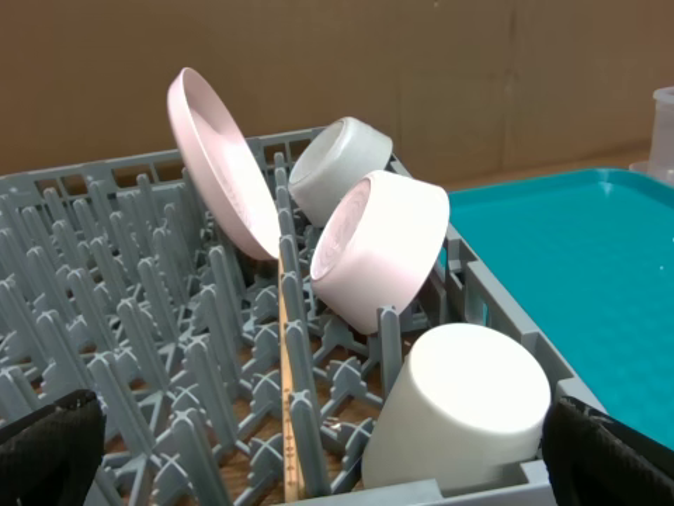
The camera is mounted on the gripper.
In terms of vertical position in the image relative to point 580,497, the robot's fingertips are further up.
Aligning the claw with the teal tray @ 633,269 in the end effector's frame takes 27.3 centimeters to the right and 11.5 centimeters down.
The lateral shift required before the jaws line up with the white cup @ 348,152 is 2.2 centimeters to the right.
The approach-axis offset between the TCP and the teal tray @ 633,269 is 28.3 centimeters.
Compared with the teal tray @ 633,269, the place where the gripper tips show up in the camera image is lower.
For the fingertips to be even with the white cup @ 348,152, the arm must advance 34.3 centimeters.
